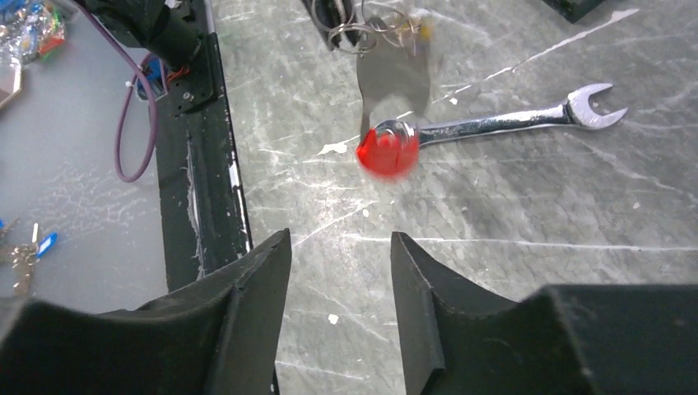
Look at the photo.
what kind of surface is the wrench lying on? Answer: Grey marble-look surface
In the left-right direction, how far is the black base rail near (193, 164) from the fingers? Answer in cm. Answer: left by 20.1
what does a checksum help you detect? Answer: It helps detect whether data was corrupted or changed in storage or transfer.
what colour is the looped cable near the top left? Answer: Purple
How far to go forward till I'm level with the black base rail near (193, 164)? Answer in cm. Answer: 24.0
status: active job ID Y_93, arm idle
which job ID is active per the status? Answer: The active job ID is Y_93.
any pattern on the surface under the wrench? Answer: Yes, it has white, marble-like veins running across mottled grey.
